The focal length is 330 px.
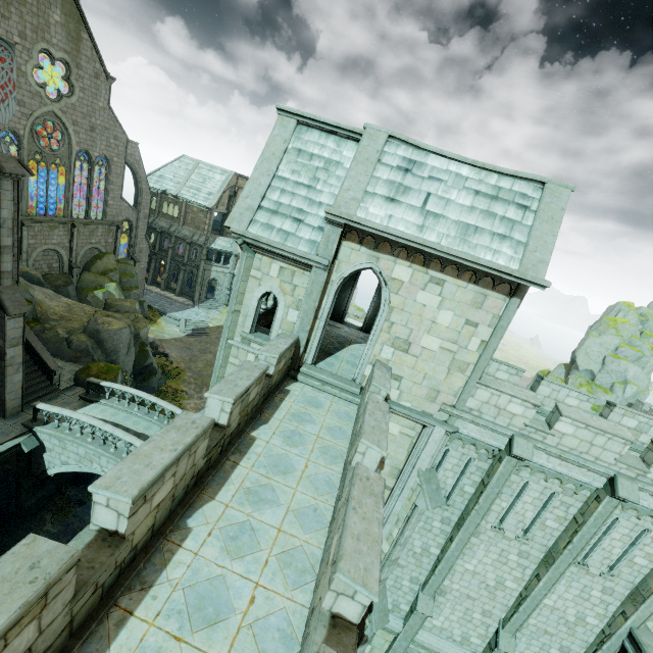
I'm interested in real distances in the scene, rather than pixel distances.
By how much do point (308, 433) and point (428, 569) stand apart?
378 inches

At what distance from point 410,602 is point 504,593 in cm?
384

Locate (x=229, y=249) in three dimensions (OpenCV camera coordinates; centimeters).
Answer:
(-1534, -1213, 5141)

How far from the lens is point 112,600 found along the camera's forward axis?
14.9 feet

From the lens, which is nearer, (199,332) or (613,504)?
(613,504)

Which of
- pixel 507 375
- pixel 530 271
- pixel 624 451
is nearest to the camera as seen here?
pixel 530 271

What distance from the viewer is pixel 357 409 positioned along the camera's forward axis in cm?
1118

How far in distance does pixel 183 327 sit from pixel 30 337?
25.1 meters

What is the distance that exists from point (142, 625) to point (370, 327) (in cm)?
1533

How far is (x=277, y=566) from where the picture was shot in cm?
568

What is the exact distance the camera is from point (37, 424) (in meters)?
16.9

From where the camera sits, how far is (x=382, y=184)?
1025 cm

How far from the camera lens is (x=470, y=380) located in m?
11.2

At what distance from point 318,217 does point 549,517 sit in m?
13.9

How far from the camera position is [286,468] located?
7.81 metres

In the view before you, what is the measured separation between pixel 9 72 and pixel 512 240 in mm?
37514

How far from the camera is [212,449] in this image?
6.78m

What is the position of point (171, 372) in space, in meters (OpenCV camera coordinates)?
(-16.42, 4.93, 34.69)

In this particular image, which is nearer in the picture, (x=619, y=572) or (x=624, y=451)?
(x=624, y=451)

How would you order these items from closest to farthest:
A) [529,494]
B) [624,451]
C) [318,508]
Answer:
[318,508], [624,451], [529,494]

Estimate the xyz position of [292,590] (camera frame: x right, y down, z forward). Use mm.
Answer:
(-566, 4370, 5410)

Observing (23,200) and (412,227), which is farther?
(23,200)

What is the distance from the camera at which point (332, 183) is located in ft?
37.8
